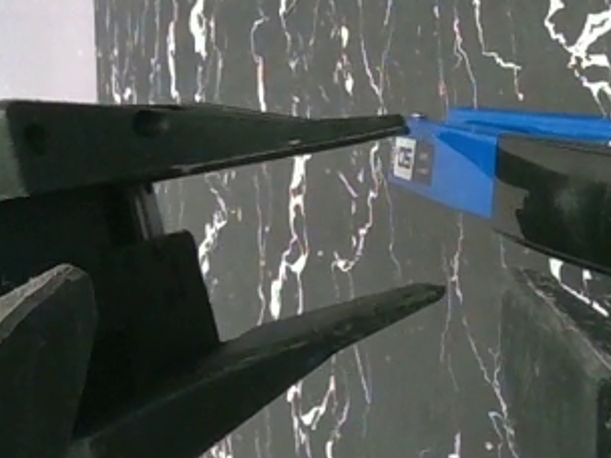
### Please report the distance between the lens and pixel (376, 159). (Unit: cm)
36.8cm

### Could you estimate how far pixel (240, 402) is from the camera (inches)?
9.3in

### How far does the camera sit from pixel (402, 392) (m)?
0.356m

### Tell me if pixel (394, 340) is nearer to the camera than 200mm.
nope

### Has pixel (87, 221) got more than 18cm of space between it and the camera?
yep

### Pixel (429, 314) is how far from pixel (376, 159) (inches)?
2.8in

